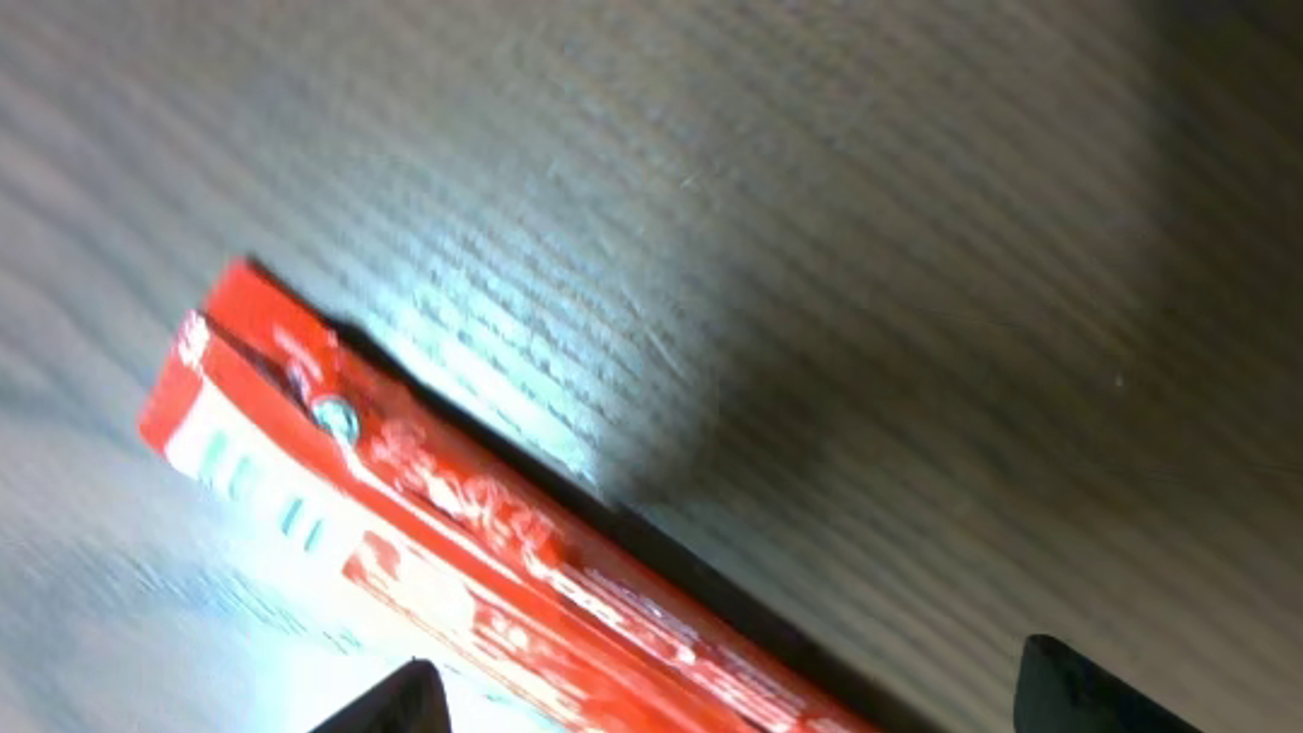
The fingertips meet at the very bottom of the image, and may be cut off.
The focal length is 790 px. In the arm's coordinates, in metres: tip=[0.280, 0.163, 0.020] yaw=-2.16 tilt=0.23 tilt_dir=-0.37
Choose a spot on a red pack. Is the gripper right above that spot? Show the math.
Red pack: at (276, 418)
Where the gripper would land: (722, 607)
Gap right in the image: about -0.071 m
Gap up in the image: about 0.031 m
Image right, in the arm's axes = (cos(yaw), sin(yaw)) = (cos(-2.16), sin(-2.16)) = (-0.556, -0.831)
Image up, in the arm's axes = (-sin(yaw), cos(yaw)) = (0.831, -0.556)
Move = gap right * image right + gap up * image up = -0.071 * (-0.556, -0.831) + 0.031 * (0.831, -0.556) = (0.065, 0.042) m
New position = tip + move = (0.280, 0.163) + (0.065, 0.042) = (0.345, 0.205) m
Length of the move = sqrt(0.065^2 + 0.042^2) = 0.077 m
Lined up (within 0.02 m)? 0.077 >= 0.02, so no
